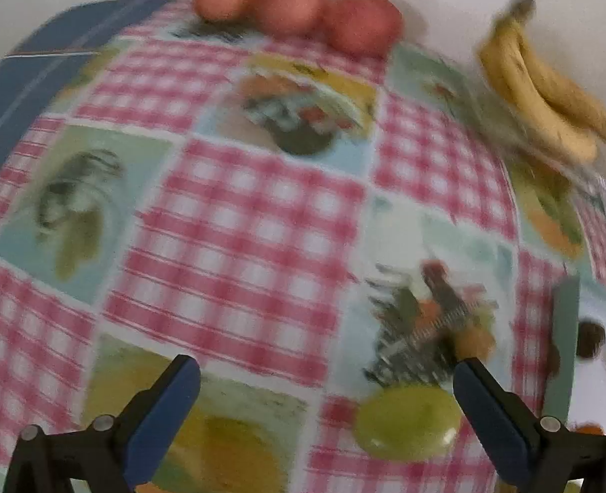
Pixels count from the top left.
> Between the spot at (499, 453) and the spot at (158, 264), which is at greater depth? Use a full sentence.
Comparing the spot at (499, 453) with the spot at (158, 264), the object at greater depth is the spot at (158, 264).
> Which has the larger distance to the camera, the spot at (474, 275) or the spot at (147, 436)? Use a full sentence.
Comparing the spot at (474, 275) with the spot at (147, 436), the object at greater depth is the spot at (474, 275).
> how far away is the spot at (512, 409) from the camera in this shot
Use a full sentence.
The distance between the lens and the spot at (512, 409) is 0.063 m.
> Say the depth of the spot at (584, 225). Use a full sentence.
Measured from the camera, the spot at (584, 225) is 0.226 m away.
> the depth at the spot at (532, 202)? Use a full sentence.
The camera sees the spot at (532, 202) at a depth of 0.216 m.
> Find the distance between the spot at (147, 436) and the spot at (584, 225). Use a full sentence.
The vector from the spot at (147, 436) to the spot at (584, 225) has a length of 0.387 m.
